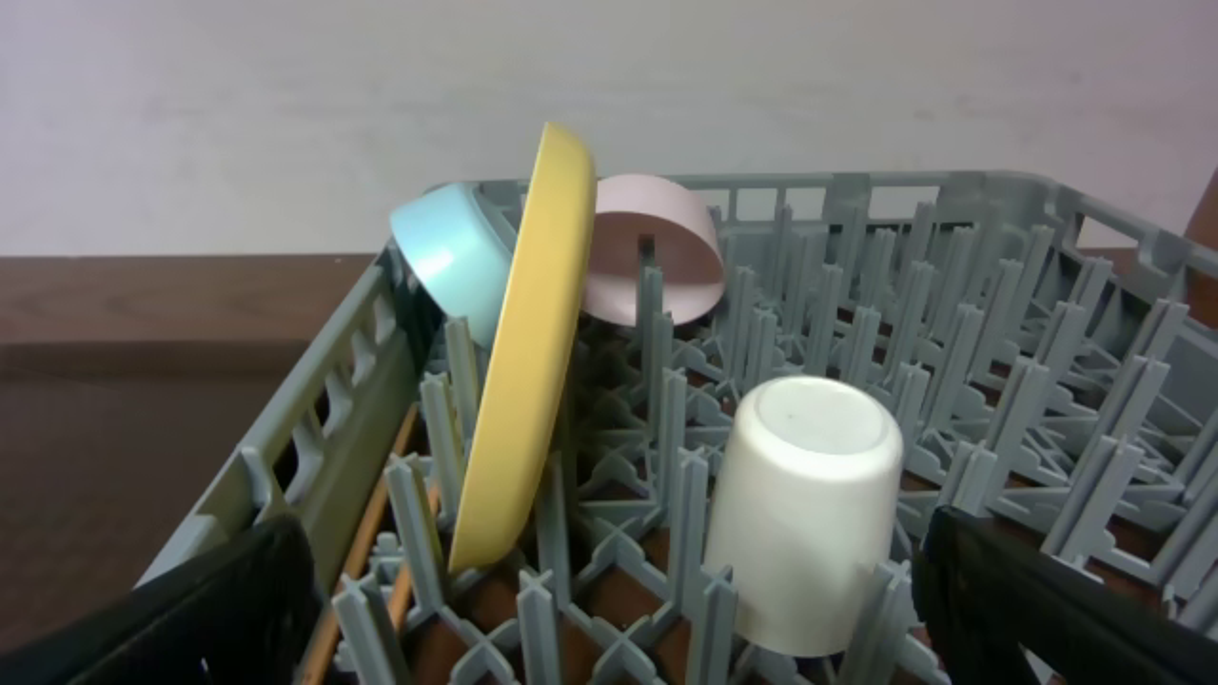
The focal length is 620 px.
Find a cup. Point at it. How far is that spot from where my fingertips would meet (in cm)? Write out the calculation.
Where the fingertips would meet: at (602, 566), depth ≈ 9.5 cm
Cup: at (800, 505), depth ≈ 20.3 cm
Ahead = object depth − fingertip depth = 20.3 − 9.5 = 10.8 cm
Right of the fingertips ≈ 6.5 cm
Down from the fingertips ≈ 2.0 cm
Straight-line distance = √(ahead² + right² + down²) = √(10.8² + 6.5² + 2.0²) = 12.8 cm
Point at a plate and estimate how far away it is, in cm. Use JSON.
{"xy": [524, 343], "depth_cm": 18.2}
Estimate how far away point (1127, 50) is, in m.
0.522
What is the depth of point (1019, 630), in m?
0.071
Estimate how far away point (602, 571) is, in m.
0.288
